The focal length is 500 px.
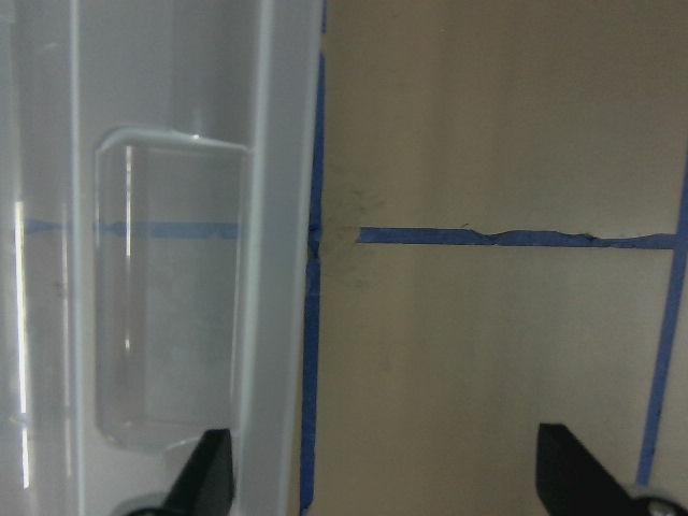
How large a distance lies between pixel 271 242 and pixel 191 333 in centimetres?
7.9

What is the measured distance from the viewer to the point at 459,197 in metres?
0.309

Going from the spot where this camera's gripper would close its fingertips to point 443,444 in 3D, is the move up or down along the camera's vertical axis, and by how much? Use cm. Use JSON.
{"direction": "down", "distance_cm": 7.0}

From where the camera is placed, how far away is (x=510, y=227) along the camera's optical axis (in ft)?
1.029

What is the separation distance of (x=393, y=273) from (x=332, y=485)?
0.154 meters

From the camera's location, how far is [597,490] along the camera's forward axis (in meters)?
0.111

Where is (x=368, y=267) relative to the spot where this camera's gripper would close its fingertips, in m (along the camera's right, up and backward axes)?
(0.000, 0.052, -0.155)

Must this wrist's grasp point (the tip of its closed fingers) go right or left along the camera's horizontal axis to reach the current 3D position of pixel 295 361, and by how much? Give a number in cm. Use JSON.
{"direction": "left", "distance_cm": 4.7}

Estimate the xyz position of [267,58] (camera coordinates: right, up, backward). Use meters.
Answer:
(-0.049, 0.115, -0.290)

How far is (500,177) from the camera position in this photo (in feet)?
1.009

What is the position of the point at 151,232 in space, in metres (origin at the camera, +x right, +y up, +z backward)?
(-0.123, 0.014, -0.307)

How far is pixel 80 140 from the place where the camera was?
0.296m

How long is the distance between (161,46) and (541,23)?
22.3cm

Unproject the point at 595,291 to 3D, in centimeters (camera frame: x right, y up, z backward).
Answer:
(15.9, -2.4, -32.3)

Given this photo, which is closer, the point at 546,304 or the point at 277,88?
the point at 277,88

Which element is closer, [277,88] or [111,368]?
[277,88]

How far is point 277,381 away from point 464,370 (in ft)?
0.406

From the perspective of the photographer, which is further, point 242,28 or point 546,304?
point 546,304

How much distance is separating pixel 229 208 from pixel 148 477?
7.60 inches

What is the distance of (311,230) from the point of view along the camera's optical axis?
31.0cm

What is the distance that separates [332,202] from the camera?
1.007ft

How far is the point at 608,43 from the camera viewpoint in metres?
0.295

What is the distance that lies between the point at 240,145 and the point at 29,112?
12.4 centimetres

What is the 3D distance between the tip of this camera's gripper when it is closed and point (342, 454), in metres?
0.194

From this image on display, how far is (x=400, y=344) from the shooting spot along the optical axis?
0.325 metres
